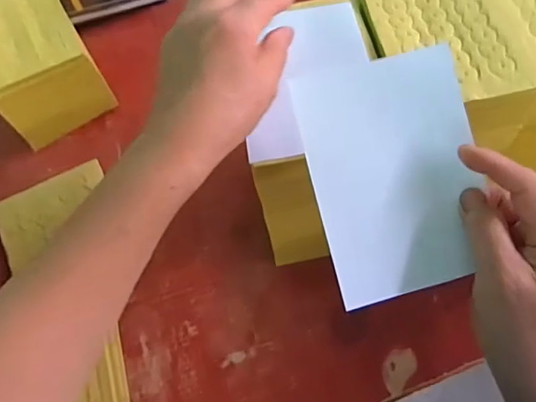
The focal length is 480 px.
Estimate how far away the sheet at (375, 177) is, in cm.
31.0
